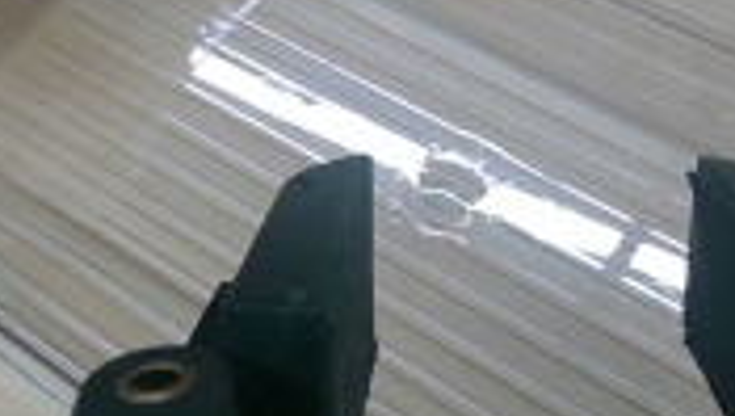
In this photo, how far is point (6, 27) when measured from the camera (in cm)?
25.2

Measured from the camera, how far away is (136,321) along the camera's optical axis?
0.681 feet

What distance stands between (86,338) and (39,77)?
75 millimetres

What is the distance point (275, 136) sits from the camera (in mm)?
224

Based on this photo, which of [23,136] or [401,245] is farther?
[23,136]

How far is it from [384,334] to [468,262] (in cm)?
2.4

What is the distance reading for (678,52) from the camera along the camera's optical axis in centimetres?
21.9

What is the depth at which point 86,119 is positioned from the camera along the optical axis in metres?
0.23

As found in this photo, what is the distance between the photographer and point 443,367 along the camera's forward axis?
0.630 ft

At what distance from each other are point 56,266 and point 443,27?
0.358 feet

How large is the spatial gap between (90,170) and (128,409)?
6.61 inches

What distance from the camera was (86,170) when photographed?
0.23 m

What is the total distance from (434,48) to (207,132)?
2.36 inches

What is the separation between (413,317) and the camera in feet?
0.65

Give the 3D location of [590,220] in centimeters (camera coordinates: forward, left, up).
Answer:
(20.2, -5.0, -0.3)

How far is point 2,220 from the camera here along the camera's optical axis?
224 mm

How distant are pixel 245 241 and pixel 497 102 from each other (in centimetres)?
6.8

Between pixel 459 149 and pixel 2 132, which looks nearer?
pixel 459 149

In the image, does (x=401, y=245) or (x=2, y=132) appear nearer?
(x=401, y=245)

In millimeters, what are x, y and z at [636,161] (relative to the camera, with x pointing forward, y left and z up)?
(207, -63, 11)

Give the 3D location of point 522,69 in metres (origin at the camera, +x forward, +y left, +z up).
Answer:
(0.222, -0.039, 0.034)
